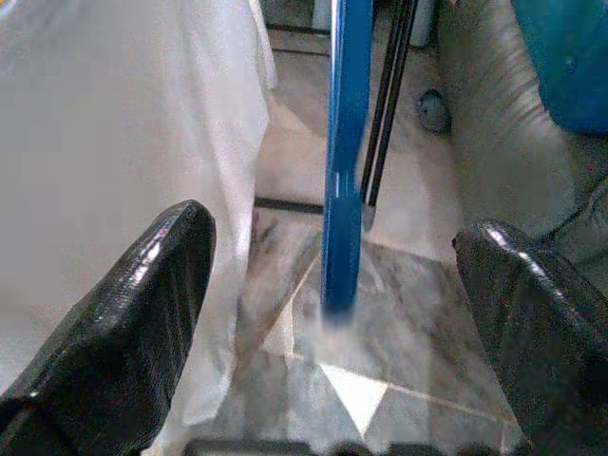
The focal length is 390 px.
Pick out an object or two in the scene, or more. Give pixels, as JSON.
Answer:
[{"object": "bare blue hanger", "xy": [344, 142]}]

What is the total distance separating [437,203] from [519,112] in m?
0.378

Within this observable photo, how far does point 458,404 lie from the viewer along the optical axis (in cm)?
71.8

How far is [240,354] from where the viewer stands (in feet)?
2.478

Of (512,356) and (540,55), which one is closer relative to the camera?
(512,356)

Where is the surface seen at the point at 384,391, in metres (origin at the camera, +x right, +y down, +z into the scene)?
(0.151, 0.313, 0.726)

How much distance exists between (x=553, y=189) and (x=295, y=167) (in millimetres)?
635

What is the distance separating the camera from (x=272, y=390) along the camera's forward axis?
72.2cm

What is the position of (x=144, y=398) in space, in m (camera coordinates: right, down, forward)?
(-0.027, 0.029, 0.066)

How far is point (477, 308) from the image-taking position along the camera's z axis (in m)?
0.091

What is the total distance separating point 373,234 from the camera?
2.988 ft

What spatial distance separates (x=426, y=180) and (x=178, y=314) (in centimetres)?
98.9

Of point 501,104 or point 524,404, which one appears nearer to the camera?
point 524,404

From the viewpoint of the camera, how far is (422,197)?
96.8 centimetres

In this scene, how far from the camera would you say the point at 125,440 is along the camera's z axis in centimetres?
6.4

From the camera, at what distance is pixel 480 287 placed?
0.090 metres
